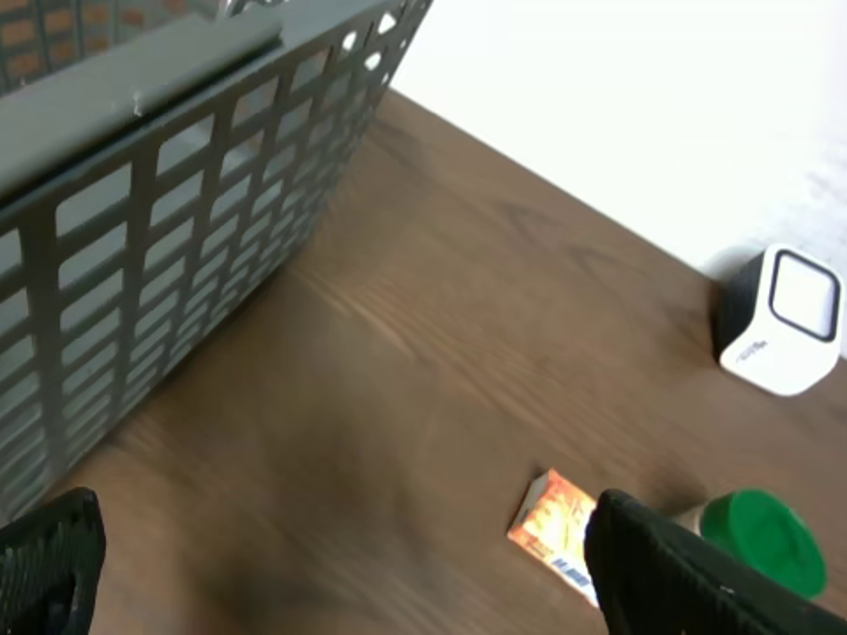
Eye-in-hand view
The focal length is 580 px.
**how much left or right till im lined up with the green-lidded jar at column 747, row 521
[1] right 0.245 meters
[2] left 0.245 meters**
[1] right 0.245 meters

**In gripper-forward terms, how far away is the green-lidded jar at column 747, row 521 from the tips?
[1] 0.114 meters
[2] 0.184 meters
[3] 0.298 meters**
[2] 0.184 meters

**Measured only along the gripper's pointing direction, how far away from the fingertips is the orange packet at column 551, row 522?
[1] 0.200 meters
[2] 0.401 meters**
[1] 0.200 meters

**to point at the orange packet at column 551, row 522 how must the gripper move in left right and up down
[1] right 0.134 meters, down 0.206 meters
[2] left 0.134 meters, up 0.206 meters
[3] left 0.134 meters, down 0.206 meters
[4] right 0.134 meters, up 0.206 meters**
[1] right 0.134 meters, down 0.206 meters

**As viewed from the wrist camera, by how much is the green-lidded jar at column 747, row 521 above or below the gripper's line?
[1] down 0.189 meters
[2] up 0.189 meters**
[1] down 0.189 meters

